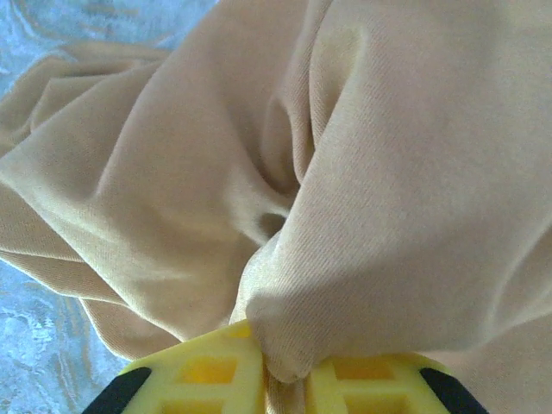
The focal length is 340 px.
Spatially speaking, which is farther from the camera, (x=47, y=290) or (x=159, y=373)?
(x=47, y=290)

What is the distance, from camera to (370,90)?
72 millimetres

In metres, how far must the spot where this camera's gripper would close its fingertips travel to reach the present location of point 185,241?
0.039

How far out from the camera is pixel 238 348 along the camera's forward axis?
0.071 m

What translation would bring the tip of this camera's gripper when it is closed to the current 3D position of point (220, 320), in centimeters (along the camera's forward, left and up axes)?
(1.7, 2.1, -0.2)

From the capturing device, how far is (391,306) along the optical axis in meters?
0.069

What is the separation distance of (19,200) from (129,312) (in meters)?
0.048

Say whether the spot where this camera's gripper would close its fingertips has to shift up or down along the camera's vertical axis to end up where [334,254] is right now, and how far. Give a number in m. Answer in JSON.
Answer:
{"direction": "up", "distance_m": 0.026}

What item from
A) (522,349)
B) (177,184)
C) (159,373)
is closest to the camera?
(159,373)

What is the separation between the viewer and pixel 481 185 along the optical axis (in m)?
0.071

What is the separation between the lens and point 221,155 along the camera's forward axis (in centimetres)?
9.5

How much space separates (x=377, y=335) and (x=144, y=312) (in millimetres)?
71

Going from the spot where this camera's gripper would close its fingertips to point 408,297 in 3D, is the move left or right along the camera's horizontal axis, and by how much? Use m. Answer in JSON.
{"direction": "right", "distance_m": 0.025}

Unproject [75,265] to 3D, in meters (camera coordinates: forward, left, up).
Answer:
(0.106, 0.065, -0.018)

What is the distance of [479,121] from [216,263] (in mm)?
79

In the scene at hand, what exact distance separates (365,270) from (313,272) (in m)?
0.010

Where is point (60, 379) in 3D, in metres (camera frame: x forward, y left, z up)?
(0.125, 0.082, -0.064)

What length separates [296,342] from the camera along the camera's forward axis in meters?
0.067

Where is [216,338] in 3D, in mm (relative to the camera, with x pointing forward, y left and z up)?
(76, 14, -29)

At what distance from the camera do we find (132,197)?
9.1cm

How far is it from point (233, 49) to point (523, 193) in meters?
0.081

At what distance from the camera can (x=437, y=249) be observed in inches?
2.73

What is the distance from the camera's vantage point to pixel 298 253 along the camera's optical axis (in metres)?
0.068

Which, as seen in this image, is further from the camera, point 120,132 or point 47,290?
point 47,290

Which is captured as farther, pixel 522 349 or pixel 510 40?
pixel 522 349

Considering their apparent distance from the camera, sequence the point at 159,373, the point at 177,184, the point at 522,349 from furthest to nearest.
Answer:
1. the point at 522,349
2. the point at 177,184
3. the point at 159,373

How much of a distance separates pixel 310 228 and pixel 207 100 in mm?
49
